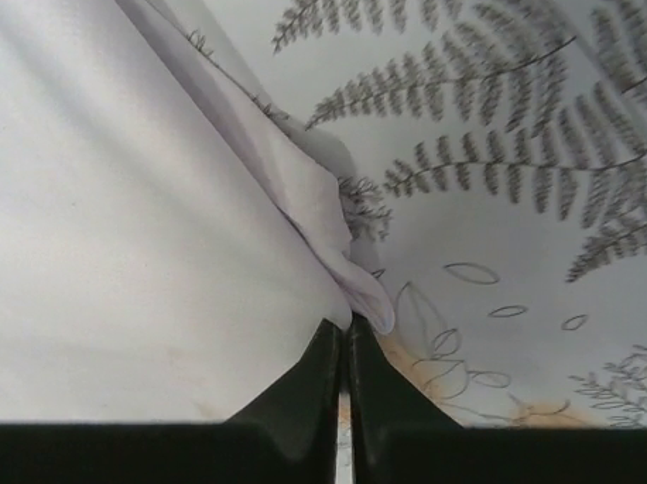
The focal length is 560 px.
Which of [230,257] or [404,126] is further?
[230,257]

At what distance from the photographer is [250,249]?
13.8 centimetres

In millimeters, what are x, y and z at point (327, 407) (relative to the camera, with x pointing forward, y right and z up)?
(88, 1, -26)

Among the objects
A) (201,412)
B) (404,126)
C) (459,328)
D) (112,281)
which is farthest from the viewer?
(201,412)

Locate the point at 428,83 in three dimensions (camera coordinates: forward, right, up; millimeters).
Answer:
(108, 21, 31)

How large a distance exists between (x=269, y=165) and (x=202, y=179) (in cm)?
1.6

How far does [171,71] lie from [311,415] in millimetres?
86

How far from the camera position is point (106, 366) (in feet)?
0.611

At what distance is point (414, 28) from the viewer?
0.340ft

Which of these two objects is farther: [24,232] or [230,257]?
[24,232]

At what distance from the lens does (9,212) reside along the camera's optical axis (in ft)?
0.533

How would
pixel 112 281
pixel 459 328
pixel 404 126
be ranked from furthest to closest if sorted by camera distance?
1. pixel 112 281
2. pixel 459 328
3. pixel 404 126

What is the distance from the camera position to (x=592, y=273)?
0.116m

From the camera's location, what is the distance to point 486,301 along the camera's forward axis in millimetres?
131

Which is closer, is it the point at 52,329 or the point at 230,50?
the point at 230,50

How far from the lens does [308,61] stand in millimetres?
116

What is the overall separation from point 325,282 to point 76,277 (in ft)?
0.259

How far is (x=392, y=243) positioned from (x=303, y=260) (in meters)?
0.022

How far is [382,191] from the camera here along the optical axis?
126 mm

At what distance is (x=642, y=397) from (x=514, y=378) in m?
0.030

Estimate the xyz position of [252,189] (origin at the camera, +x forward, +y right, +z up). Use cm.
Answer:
(13.2, -1.7, 1.2)

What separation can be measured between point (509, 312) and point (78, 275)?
123 mm

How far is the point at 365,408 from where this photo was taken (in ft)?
0.279
